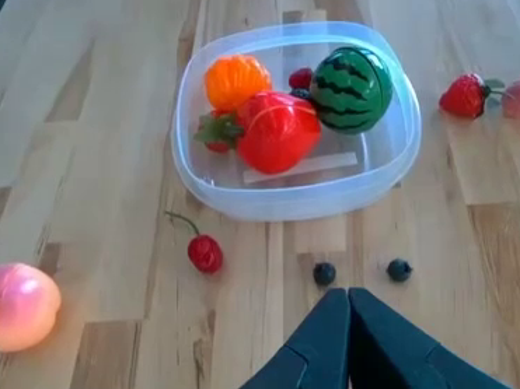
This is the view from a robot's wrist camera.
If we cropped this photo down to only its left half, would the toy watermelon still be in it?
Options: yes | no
no
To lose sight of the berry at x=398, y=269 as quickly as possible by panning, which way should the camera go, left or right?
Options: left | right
left
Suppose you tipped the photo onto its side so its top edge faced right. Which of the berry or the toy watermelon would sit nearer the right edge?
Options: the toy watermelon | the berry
the toy watermelon
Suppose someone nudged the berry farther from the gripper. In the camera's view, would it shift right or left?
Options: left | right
right
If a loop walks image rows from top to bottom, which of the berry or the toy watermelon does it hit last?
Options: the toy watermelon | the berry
the berry
